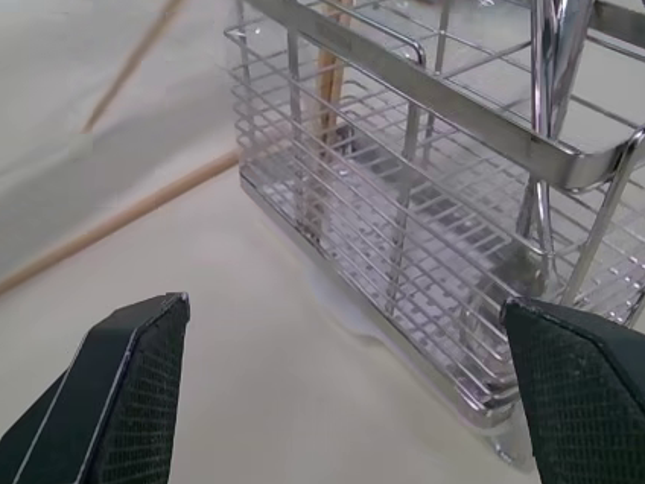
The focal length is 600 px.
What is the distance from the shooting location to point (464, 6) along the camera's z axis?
0.283 m

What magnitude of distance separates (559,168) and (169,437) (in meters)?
0.125

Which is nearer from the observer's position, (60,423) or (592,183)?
(60,423)

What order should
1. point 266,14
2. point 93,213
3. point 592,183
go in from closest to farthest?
point 592,183
point 266,14
point 93,213

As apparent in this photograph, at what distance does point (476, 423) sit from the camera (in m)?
0.251

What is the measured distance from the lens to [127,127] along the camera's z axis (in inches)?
17.01

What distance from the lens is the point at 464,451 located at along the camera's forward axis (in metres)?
0.241

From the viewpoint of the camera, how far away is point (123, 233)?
34.3 centimetres

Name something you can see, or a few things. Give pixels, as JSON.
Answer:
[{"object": "metal spoon", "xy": [563, 52]}]

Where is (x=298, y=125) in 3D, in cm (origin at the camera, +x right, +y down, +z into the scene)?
(-1.1, -5.4, 28.5)

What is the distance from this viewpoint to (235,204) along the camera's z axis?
0.364 metres

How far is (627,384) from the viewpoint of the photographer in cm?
7.0

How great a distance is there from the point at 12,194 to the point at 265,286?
0.619ft

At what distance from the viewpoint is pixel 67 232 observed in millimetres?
344

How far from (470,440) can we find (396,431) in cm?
2.9

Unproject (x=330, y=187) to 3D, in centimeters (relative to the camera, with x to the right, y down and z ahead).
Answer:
(0.3, -2.5, 28.4)

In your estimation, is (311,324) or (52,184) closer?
(311,324)

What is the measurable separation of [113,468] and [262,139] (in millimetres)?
296
